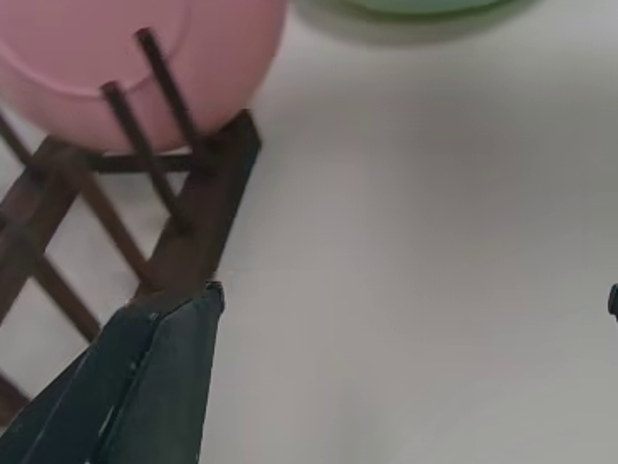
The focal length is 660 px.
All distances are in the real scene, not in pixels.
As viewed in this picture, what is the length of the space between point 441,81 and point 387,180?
0.08m

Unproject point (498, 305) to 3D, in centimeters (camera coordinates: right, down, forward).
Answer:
(7.4, 2.9, 25.3)

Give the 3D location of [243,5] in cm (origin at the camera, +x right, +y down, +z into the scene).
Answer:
(-2.7, -9.5, 28.1)

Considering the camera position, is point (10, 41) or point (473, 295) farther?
point (10, 41)

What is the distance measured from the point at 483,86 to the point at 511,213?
0.302 ft

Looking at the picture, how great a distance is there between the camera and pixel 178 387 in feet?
0.27

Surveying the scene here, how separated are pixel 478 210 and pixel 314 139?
0.10 m

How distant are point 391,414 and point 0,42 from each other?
24.6 centimetres

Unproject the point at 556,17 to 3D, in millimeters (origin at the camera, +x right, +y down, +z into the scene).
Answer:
(142, -123, 369)

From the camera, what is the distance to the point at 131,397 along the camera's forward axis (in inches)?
2.69

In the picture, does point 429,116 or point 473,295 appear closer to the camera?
point 473,295

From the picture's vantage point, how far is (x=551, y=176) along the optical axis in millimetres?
291

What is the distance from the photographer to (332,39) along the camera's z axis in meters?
0.40

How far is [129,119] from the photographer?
272 millimetres

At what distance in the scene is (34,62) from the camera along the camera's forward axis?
320 mm

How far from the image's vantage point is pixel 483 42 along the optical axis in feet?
1.21

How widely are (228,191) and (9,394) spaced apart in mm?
123

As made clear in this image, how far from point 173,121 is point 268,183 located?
54 millimetres

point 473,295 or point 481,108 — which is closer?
point 473,295

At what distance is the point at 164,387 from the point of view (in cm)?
7.7

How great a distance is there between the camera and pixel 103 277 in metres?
0.32
